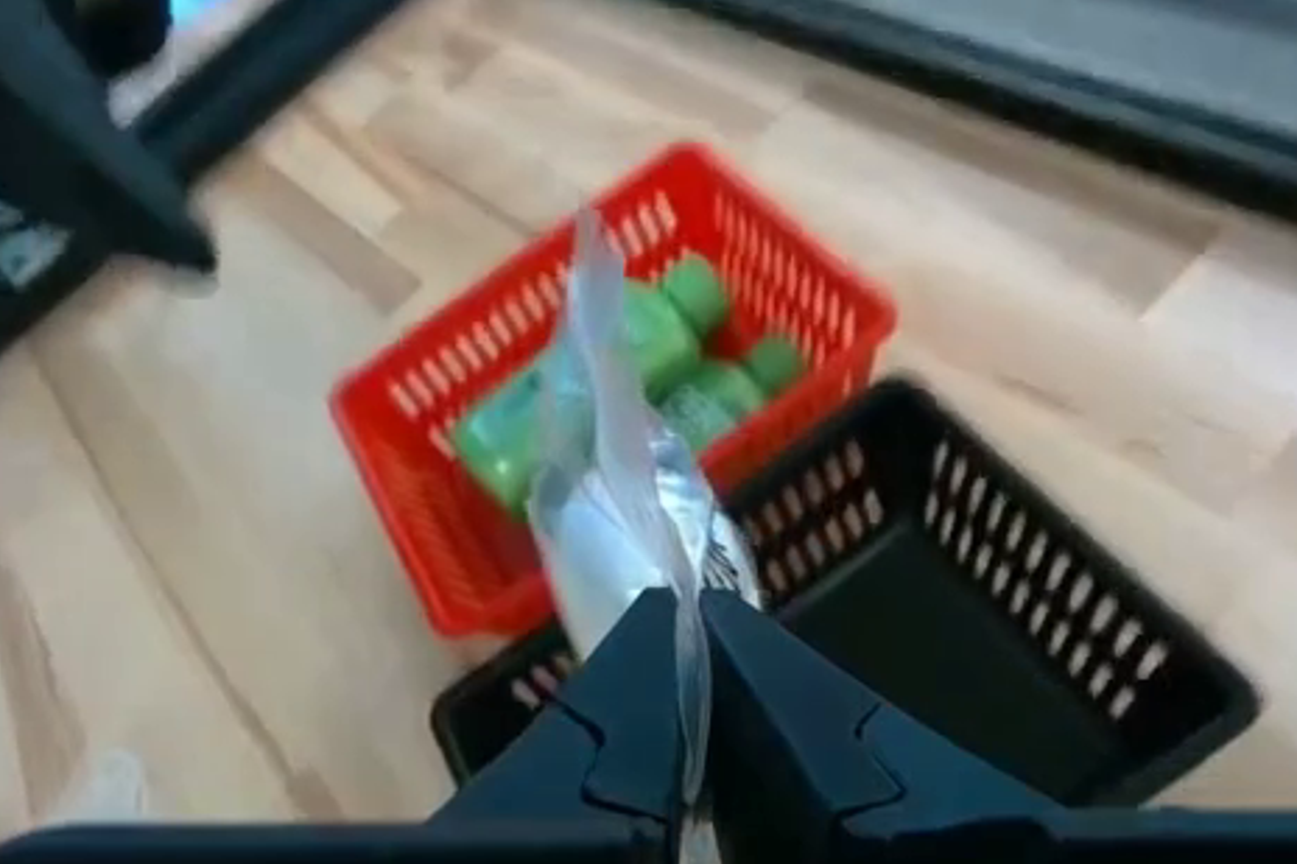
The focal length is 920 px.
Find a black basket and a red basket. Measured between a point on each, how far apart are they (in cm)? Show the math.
Black basket: pixel (937, 577), depth: about 26.2 cm
Red basket: pixel (683, 208), depth: about 31.8 cm
Difference in the image plane: about 14.1 cm
Depth difference = 31.8 - 26.2 = 5.6 cm
Distance = sqrt(difference in the image plane^2 + depth difference^2) = sqrt(14.1^2 + 5.6^2) = 15.2 cm
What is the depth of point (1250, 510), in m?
0.245
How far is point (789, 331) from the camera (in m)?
0.303
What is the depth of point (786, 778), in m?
0.069
